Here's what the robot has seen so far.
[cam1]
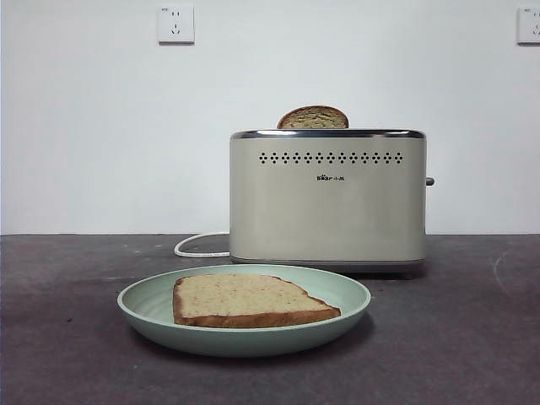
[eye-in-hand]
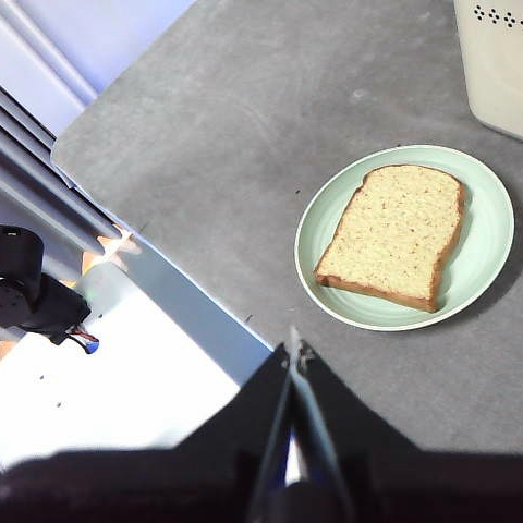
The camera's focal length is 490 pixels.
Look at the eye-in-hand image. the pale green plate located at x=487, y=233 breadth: 19.6 cm
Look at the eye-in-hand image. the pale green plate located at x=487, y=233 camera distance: 42.9 cm
